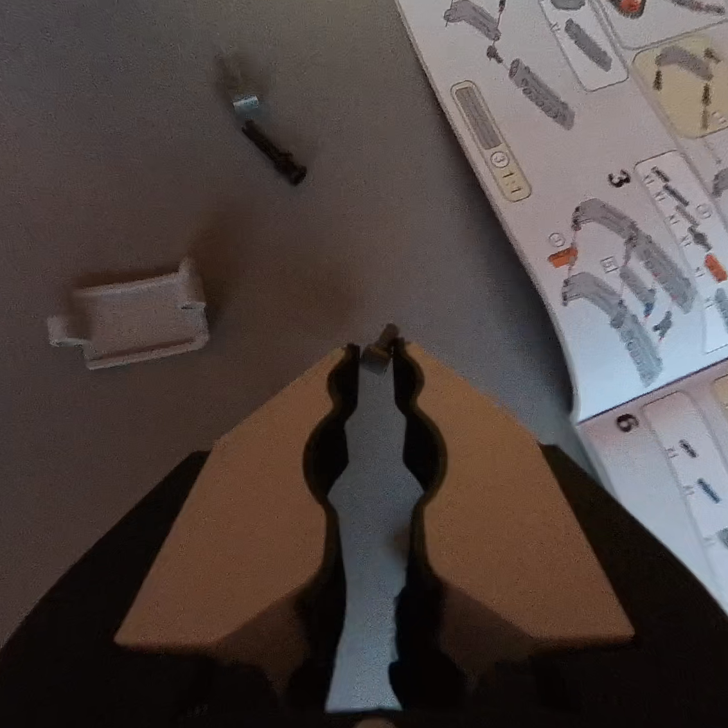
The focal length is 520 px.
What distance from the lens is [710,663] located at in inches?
2.28

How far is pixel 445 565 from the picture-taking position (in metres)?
0.07

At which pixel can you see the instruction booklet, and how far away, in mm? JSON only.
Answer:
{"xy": [666, 176], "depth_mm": 172}

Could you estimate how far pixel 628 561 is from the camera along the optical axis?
0.07m

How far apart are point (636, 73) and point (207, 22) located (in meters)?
0.15

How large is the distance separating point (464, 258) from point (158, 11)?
127 mm

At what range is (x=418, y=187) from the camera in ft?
0.58

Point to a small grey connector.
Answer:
(380, 347)

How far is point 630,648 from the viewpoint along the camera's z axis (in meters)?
0.06

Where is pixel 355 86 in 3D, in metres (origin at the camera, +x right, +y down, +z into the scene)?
(-0.002, -0.092, 0.179)

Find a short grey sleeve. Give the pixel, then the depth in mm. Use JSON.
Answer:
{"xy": [243, 102], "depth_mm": 169}

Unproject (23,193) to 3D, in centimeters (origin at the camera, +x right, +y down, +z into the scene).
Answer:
(-10.2, -5.1, 16.4)

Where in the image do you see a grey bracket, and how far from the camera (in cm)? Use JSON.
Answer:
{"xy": [136, 313], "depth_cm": 16.1}

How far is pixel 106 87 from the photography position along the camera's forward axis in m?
0.17

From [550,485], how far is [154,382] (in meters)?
0.12

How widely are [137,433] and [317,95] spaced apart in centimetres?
12.4

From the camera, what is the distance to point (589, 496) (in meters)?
0.08

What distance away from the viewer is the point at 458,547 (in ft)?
0.24

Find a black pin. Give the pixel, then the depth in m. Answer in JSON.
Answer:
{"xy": [275, 150], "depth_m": 0.168}
